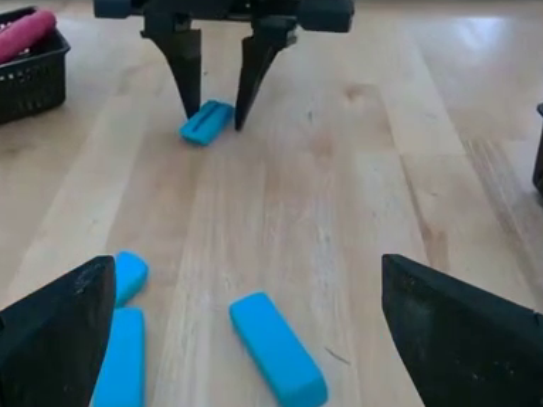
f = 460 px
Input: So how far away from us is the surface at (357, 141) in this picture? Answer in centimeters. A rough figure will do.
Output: 37 cm
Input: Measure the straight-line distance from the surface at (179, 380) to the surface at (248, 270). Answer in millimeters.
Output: 76 mm
